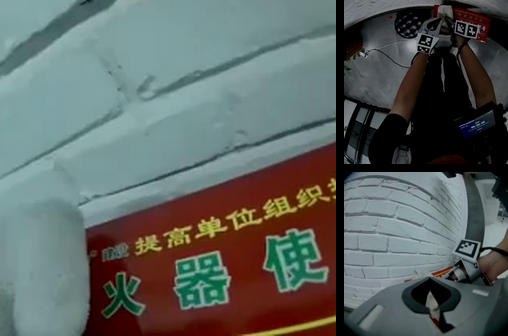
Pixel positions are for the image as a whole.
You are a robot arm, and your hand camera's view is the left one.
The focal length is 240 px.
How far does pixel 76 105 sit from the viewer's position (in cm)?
14.4

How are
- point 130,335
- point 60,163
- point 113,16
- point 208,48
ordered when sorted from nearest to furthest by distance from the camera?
1. point 130,335
2. point 113,16
3. point 208,48
4. point 60,163

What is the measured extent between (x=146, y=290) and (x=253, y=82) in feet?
0.434

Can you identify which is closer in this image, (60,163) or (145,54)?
(145,54)

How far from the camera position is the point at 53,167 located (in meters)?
0.170

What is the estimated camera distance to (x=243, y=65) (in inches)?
5.89

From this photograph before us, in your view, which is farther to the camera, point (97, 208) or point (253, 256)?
point (97, 208)

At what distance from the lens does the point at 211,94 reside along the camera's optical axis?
158 mm

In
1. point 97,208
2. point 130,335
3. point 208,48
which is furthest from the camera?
point 97,208

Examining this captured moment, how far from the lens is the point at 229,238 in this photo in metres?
0.103

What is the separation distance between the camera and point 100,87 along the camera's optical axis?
5.55 inches

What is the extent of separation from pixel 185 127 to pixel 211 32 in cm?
5.9

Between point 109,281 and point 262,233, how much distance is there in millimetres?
70

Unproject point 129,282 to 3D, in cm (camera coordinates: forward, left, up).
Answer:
(10.3, 1.5, -5.2)

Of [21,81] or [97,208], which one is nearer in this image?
[21,81]

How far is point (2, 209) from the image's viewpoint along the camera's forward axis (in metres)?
0.188

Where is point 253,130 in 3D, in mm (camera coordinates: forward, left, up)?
(180, -58, 26)

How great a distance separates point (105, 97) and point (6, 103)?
62 millimetres

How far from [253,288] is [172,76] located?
114mm

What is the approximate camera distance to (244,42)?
141mm

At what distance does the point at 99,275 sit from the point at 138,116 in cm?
9.9

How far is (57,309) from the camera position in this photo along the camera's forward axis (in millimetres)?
78

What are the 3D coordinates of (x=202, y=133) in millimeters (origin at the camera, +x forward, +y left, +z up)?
(176, -23, 23)
